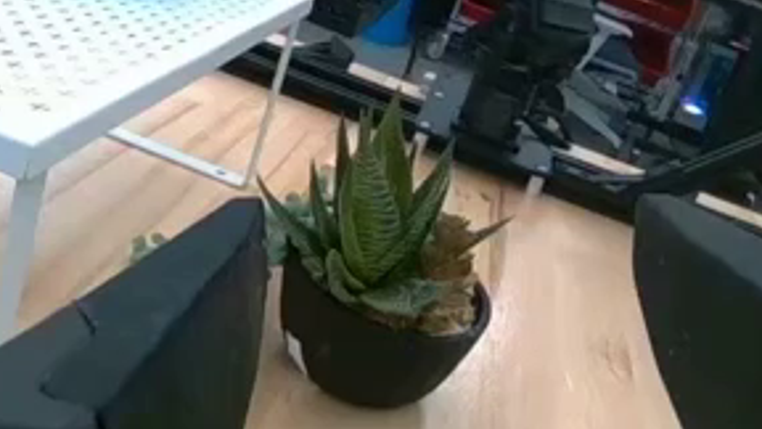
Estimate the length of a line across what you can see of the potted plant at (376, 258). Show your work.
Real size ≈ 10.3 cm
Edge pixels: (310, 178), (458, 358)
Size in the image = sqrt((458 - 310)^2 + (358 - 178)^2) = 233 px
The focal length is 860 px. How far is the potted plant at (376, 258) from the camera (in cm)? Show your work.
Depth = focal length * real size / size in the image = 860 * 10.3 / 233 = 38.0 cm
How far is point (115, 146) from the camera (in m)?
0.566
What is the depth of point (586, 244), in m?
0.679
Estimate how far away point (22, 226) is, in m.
0.262
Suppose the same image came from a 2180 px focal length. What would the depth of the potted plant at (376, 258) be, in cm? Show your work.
Depth = focal length * real size / size in the image = 2180 * 10.3 / 233 = 96.4 cm
